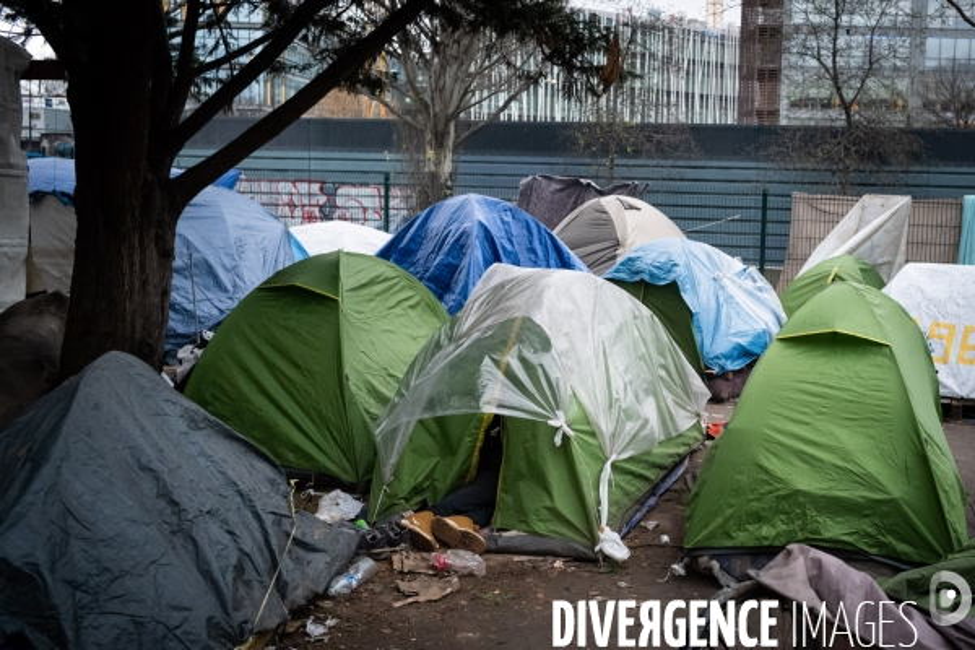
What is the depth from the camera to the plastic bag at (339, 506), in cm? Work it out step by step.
Edge pixels: (317, 505), (363, 505)
Physical size across the line of sight ≈ 31.6 cm
Size in the image = 363 - 317 = 46 px
Focal length ≈ 1060 px
Distance from the camera = focal length · physical size / size in the image = 1060 · 31.6 / 46 = 728.2 cm
